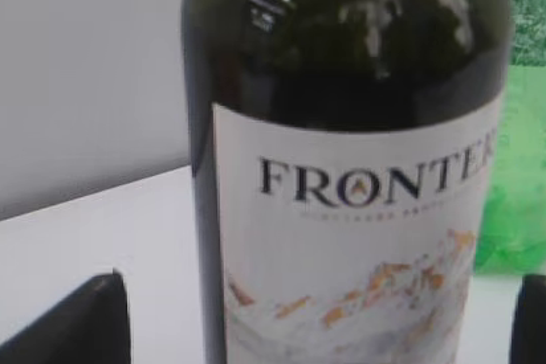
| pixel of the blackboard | No blackboard in view |
| jaw tips to the green bottle at column 542, row 77 forward along the gripper's pointing direction | 11.1cm |
